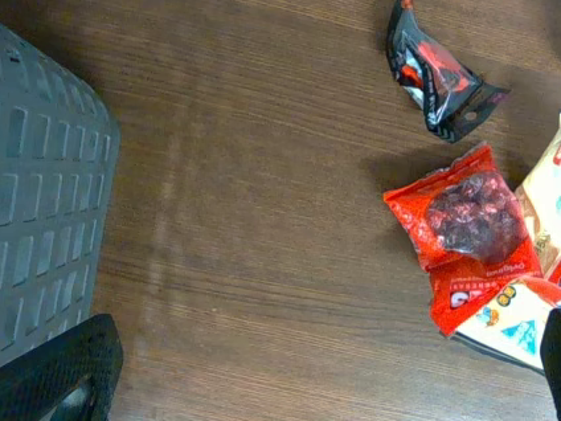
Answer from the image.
I need to line up with the grey basket at (13, 129). How far sideways, in m? Answer in JSON. Positive means right.
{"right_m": -0.164}
if the hand moves 0.17m straight ahead, does it still fall short of the grey basket at (13, 129)
Answer in JSON.
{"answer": false}
